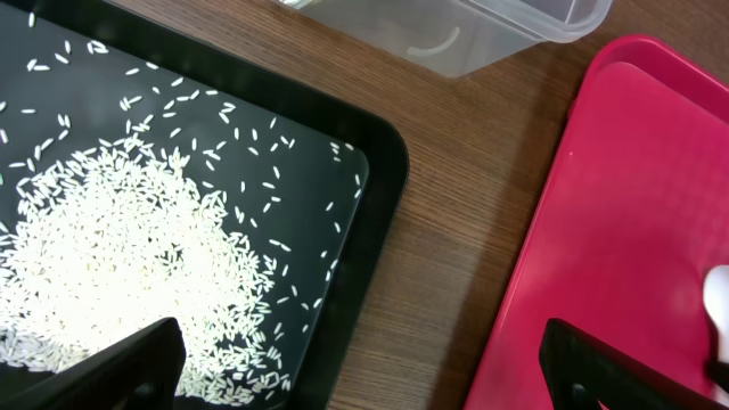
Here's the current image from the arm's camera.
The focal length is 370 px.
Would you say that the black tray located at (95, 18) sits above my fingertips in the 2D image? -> Yes
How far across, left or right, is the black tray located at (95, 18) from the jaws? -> Left: 12.4 cm
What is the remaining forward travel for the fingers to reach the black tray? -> 11.9 cm
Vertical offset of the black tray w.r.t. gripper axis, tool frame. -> Up: 7.6 cm
